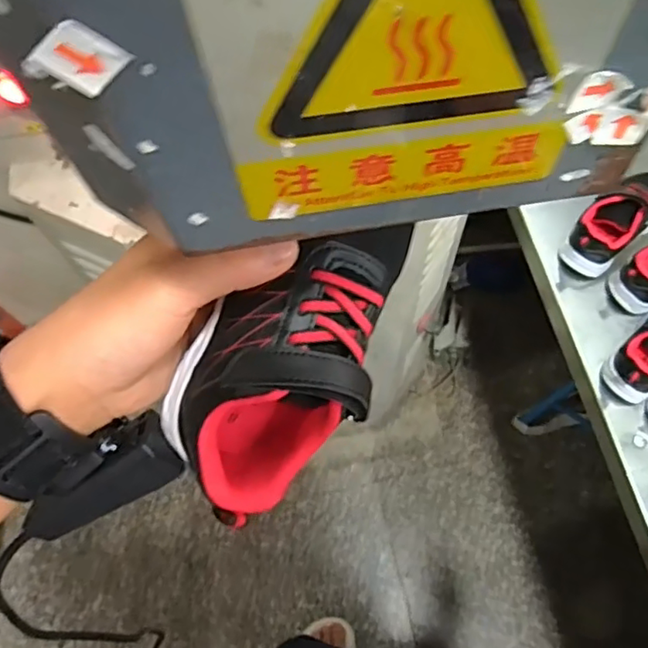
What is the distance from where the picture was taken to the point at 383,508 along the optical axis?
1275 mm

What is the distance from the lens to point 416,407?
1.352m

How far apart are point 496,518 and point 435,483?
0.143m

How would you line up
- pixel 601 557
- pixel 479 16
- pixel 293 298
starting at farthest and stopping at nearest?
pixel 601 557 → pixel 293 298 → pixel 479 16

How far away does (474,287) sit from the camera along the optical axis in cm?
150.4

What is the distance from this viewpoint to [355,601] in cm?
122.0

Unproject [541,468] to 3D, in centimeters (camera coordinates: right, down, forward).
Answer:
(48.9, 32.3, 132.2)

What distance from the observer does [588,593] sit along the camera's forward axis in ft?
4.075

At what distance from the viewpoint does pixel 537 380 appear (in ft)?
4.330

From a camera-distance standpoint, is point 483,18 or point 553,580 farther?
point 553,580

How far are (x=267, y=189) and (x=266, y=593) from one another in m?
1.252

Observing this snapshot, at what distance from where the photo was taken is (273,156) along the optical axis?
4.69 inches

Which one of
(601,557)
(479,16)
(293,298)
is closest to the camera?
(479,16)

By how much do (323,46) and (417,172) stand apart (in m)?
0.042

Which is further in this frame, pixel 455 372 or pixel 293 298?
pixel 455 372

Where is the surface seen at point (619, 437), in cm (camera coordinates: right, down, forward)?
(33.0, 12.6, 65.2)

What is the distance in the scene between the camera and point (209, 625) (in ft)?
4.015

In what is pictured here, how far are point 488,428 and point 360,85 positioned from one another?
52.20 inches

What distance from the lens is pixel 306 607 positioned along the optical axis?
1227mm

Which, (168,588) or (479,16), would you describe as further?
(168,588)

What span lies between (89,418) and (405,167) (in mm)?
191

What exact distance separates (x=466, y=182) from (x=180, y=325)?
0.480 ft

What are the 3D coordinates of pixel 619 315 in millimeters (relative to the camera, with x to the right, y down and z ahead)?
(360, -11, 707)
